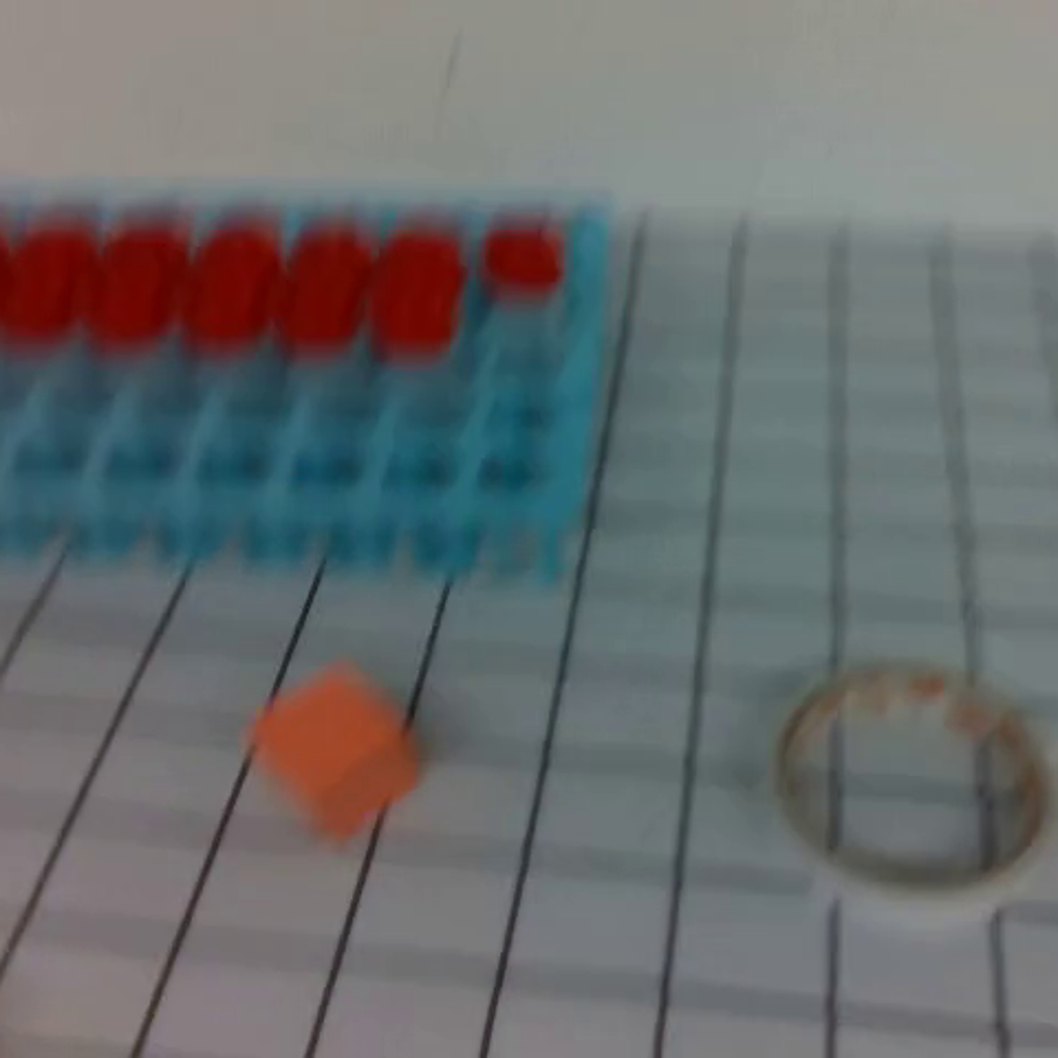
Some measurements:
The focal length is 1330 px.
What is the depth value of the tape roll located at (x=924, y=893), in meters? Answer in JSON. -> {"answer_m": 0.398}
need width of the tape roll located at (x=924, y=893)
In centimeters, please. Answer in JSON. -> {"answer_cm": 8.6}
